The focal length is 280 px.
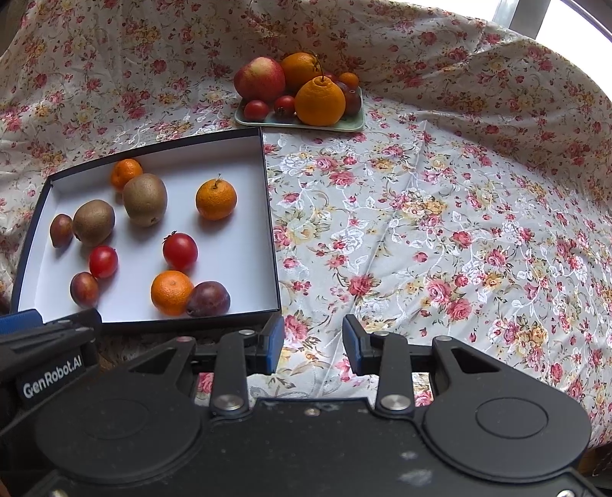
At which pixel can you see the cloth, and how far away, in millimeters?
[439,214], 308 millimeters

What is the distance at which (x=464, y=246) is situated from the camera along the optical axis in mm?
290

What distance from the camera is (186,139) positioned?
28.9 cm

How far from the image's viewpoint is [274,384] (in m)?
0.21

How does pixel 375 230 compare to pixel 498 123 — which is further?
pixel 498 123

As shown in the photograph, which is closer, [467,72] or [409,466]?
[409,466]

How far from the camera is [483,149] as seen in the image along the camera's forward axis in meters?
0.39

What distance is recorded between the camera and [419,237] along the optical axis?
29.4 cm

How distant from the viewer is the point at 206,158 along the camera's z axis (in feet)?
1.04

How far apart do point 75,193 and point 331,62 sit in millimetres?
448

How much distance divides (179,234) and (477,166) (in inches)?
15.86

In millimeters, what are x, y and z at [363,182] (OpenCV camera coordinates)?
(58, -81, 326)

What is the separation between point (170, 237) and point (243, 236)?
0.07 m

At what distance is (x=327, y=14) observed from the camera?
1.127 ft

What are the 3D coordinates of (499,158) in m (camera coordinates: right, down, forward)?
(0.306, -0.154, 0.382)

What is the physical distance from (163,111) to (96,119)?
12.4 cm

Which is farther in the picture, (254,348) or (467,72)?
(467,72)

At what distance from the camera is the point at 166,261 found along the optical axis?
0.24 m
